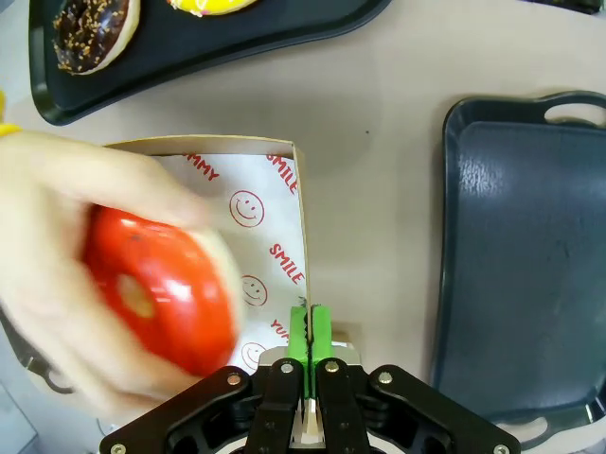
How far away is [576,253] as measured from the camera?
0.268m

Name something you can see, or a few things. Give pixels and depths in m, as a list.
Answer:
- box (276,189): 0.148 m
- red donut (160,288): 0.144 m

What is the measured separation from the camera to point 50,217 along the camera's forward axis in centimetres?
11.5

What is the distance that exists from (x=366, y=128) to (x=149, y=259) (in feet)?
0.706

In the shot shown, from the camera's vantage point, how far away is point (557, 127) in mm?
240

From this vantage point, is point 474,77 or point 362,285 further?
point 362,285

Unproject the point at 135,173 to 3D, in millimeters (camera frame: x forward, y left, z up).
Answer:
(122, 65, 24)

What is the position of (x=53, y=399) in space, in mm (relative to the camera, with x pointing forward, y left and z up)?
(562, 563, -371)

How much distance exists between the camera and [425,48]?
0.827 ft

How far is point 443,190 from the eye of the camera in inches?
11.25

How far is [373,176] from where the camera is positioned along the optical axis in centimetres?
29.6

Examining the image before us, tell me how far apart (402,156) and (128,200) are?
9.10 inches

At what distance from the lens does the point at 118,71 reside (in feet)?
1.007

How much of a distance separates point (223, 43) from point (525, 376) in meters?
0.482

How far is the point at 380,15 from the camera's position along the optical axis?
0.821 feet

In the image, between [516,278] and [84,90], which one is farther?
[84,90]

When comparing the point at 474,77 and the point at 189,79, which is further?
the point at 189,79

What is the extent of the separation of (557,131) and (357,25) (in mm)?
202
